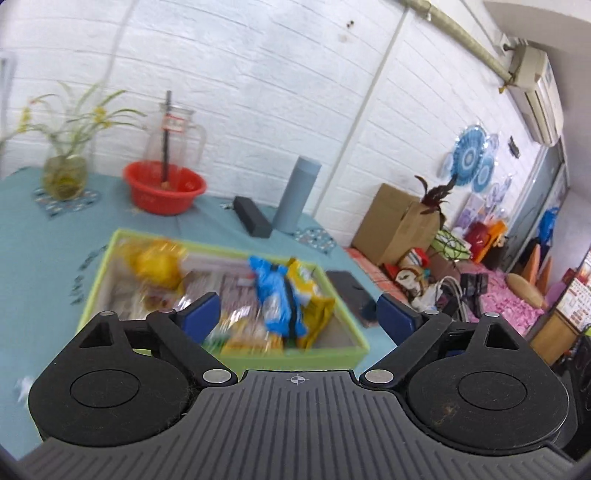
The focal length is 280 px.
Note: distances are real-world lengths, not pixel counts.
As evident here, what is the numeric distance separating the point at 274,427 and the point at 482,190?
1622 millimetres

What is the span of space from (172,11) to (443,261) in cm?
111.1

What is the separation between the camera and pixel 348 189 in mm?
878

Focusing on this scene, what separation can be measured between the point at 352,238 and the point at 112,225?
800mm

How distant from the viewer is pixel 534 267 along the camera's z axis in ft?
6.439

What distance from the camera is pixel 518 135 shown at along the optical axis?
3.961 feet

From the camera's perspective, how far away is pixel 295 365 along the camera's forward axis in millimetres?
236

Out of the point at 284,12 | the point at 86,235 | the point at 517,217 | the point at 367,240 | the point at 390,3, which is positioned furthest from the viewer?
the point at 517,217

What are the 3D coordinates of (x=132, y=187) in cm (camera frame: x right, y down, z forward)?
(-33.2, -8.7, 46.4)

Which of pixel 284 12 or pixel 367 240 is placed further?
pixel 367 240

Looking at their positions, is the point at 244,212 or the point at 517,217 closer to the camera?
the point at 244,212

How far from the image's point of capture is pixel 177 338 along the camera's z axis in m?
0.073

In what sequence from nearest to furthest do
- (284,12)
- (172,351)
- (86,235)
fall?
(172,351), (86,235), (284,12)

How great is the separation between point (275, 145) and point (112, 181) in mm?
422

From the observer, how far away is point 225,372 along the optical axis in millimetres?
62

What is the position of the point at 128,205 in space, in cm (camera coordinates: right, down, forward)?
(-35.0, -5.2, 47.6)

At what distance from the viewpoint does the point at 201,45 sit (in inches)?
18.88

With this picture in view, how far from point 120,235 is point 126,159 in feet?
1.251

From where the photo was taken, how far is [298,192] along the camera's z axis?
63.4 centimetres

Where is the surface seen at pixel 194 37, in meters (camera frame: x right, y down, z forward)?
(-0.236, -0.428, 0.461)

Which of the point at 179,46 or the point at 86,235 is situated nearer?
the point at 86,235

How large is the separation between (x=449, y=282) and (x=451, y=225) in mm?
650

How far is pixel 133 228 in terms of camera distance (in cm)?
42.9
